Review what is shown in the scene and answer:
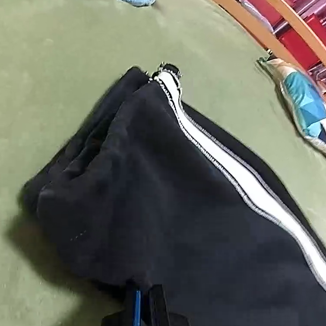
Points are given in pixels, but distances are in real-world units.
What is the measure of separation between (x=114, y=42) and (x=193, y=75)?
0.142 meters

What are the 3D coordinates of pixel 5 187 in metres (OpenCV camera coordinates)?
(-0.089, 0.010, 0.133)

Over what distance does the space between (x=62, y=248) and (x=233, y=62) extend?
2.072 ft

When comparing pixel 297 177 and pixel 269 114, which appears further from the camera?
pixel 269 114

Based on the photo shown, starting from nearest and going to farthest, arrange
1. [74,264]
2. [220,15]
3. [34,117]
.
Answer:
1. [74,264]
2. [34,117]
3. [220,15]

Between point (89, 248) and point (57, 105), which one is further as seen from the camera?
point (57, 105)

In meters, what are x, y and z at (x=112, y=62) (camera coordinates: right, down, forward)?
(-0.054, -0.117, 0.288)

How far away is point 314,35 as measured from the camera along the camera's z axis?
0.894 m

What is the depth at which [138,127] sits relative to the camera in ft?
0.655

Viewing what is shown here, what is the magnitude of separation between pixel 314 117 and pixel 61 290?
761 mm

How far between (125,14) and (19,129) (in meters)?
0.344

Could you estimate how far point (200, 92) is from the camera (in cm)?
38.7

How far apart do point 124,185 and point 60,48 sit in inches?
7.02

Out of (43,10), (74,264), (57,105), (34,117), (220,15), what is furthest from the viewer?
(220,15)

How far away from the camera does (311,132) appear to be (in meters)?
0.653

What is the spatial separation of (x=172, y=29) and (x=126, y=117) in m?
0.389

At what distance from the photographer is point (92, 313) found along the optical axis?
124 millimetres

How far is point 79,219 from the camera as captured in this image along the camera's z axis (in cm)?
13.4

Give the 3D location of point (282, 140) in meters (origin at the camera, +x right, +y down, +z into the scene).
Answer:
(0.255, -0.059, 0.534)

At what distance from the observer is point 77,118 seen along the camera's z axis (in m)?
0.204

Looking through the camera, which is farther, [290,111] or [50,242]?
[290,111]

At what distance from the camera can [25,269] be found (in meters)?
0.115

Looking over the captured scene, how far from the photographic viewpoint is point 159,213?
0.167m
